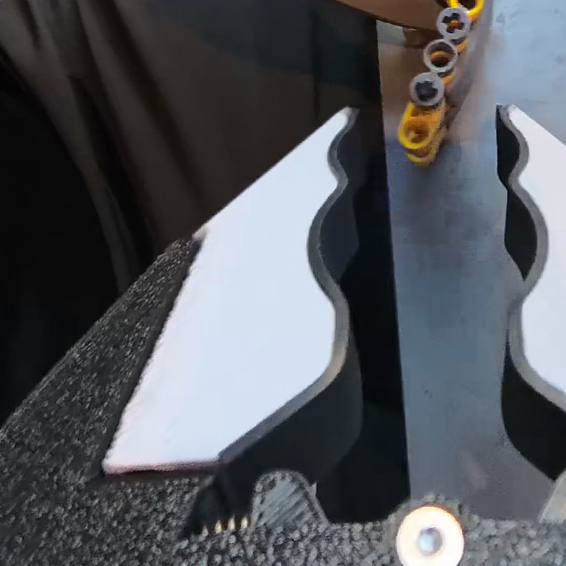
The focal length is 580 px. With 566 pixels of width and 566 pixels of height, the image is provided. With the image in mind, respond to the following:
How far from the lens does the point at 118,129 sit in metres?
0.28

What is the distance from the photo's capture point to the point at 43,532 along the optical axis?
0.228ft

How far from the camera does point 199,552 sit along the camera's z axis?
6.0cm

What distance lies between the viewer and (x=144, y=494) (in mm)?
70

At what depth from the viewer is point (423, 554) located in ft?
0.20

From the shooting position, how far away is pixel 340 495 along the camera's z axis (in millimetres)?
174
